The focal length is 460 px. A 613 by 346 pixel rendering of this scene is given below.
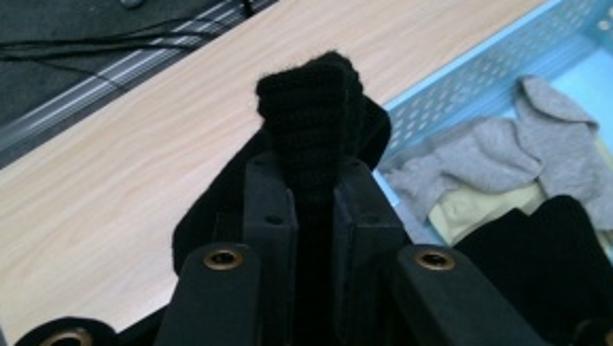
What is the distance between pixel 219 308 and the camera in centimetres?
6.3

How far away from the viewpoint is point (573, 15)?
42.0cm

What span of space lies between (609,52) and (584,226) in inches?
8.15

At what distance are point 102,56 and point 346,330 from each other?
4.611 ft

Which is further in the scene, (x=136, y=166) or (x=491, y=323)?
(x=136, y=166)

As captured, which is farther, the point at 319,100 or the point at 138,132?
the point at 138,132

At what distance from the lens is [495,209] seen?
387 mm

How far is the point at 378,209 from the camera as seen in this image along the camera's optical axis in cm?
9.0

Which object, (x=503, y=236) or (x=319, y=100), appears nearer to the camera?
(x=319, y=100)

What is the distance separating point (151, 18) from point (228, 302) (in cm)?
145.1

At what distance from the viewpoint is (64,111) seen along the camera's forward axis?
1.226 metres

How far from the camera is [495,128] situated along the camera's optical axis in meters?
0.416

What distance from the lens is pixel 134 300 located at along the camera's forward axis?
37.3 centimetres

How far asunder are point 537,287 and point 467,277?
0.287 meters

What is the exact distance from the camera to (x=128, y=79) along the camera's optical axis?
1.262 metres

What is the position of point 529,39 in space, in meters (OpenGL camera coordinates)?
(0.184, 0.111, -0.400)

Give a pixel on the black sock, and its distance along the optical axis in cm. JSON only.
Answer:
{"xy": [321, 139], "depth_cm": 9.8}

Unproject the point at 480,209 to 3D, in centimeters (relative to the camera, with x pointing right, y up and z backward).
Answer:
(14.1, -3.0, -38.7)
